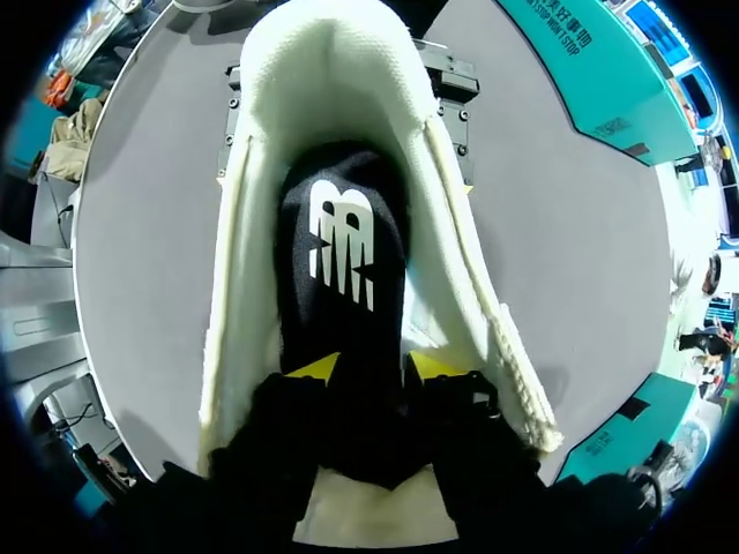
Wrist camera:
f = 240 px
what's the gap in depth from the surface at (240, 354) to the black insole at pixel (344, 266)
around 3.9 cm
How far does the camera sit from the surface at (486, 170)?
around 15.9 cm
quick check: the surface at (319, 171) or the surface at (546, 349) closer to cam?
the surface at (319, 171)
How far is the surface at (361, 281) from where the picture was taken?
around 10.3 cm
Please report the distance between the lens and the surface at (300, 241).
around 10.0 cm
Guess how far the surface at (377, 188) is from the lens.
around 10.1 cm
